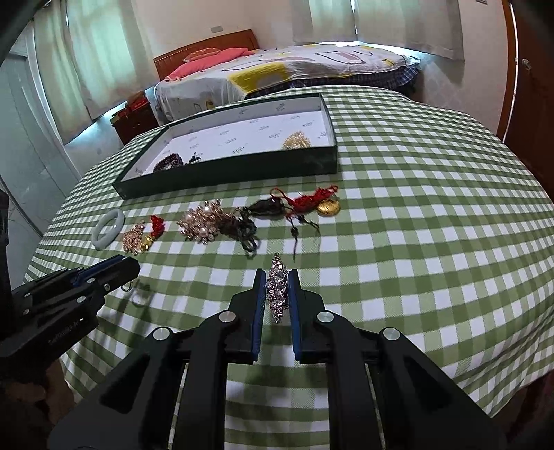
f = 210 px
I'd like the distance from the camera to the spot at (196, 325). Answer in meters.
About 0.138 meters.

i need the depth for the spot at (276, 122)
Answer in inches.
About 13.4 inches.

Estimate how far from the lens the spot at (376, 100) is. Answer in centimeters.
About 36.3 centimeters.

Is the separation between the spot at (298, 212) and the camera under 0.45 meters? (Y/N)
Y.

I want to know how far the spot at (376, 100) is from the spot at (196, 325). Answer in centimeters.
About 48.6 centimeters.

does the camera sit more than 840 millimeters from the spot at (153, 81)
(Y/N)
Y.

